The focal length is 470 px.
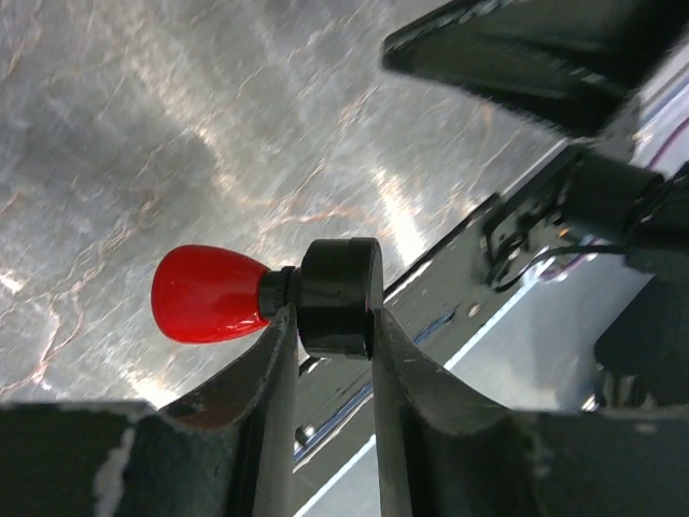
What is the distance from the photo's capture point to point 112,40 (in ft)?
0.524

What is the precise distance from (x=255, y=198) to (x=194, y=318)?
0.083m

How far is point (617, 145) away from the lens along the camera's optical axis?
16.33 inches

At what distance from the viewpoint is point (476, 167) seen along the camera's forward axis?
0.313 metres

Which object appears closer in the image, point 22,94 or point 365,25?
point 22,94

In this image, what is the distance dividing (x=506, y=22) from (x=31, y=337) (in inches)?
8.19

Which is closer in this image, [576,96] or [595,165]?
[576,96]

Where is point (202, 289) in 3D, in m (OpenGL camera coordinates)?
(-0.046, -0.010, -0.152)

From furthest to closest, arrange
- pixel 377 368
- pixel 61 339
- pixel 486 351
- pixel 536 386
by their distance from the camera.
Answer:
pixel 536 386, pixel 486 351, pixel 61 339, pixel 377 368

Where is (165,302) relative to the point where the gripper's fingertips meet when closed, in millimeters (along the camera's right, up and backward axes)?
(-56, 5, -3)

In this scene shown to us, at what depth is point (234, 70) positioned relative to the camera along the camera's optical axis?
0.190m

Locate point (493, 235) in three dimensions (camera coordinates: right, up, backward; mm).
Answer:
(111, 17, -347)

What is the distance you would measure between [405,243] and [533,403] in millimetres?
377

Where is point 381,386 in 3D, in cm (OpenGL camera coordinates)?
(0.9, -3.0, -11.0)

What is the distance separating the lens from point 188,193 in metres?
0.199

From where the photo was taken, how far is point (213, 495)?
0.054 metres

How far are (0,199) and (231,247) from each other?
3.66 inches

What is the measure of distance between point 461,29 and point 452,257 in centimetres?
20.8

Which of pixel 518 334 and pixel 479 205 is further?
pixel 518 334

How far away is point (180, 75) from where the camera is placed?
17.8 centimetres

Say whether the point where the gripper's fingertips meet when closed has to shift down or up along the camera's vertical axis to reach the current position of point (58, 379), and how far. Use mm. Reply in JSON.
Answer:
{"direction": "down", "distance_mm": 33}

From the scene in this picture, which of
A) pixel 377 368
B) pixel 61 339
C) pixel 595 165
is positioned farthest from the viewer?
pixel 595 165

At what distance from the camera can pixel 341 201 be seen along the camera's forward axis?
25.4 centimetres

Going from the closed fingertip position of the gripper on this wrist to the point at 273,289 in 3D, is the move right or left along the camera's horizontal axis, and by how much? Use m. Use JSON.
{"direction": "left", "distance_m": 0.021}

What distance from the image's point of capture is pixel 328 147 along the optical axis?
234mm

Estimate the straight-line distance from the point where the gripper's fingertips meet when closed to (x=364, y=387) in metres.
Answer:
0.196

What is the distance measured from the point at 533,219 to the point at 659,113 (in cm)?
21.2
